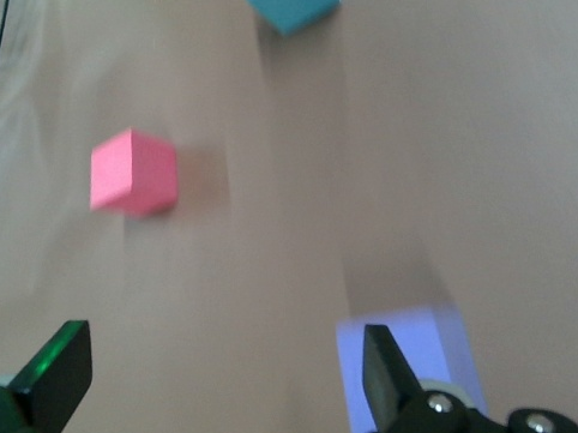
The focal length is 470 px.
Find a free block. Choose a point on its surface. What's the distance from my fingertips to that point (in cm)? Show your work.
Where the fingertips would meet: at (231, 334), depth: about 16.4 cm
Free block: at (134, 184), depth: about 41.4 cm
Ahead = object depth - fingertip depth = 41.4 - 16.4 = 25.0 cm
Right of the fingertips: about -10.2 cm
Down from the fingertips: about -4.3 cm
Distance = sqrt(ahead^2 + right^2 + down^2) = sqrt(25.0^2 + (-10.2)^2 + (-4.3)^2) = 27.3 cm
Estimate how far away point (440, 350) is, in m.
0.235
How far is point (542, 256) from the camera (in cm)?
27.3
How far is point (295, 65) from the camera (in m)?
0.421
